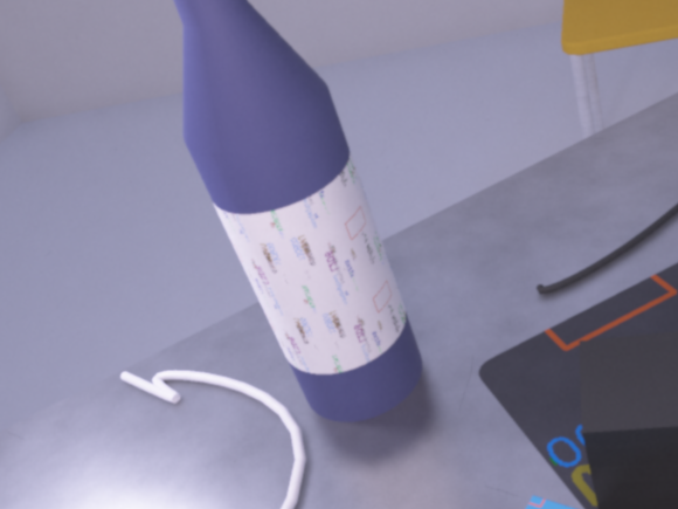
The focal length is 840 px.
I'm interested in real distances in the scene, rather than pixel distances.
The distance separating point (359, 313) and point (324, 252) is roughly 0.045 meters.
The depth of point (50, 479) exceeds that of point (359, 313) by 0.085 meters.
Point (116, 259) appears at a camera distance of 2.595 meters.
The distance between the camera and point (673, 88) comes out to 2.396 meters.
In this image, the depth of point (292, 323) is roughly 0.458 meters.
